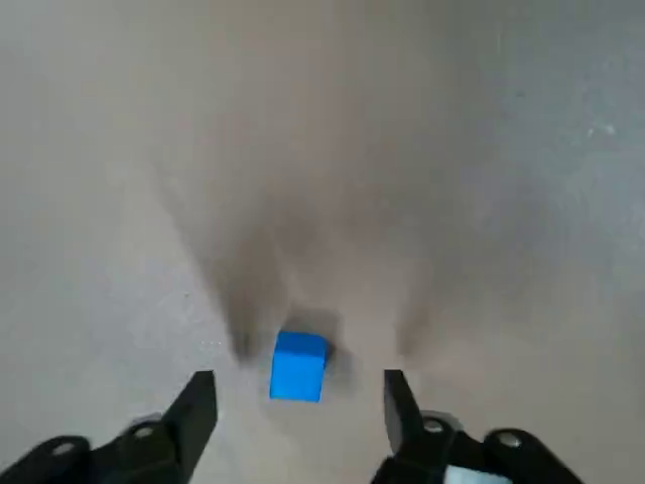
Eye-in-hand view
Distance and direction, both horizontal and vertical, from the gripper's aim to the blue cube, in mm? Reply in plain English.
=> The gripper is lined up with the blue cube once it moves 0 mm left and 12 mm up.
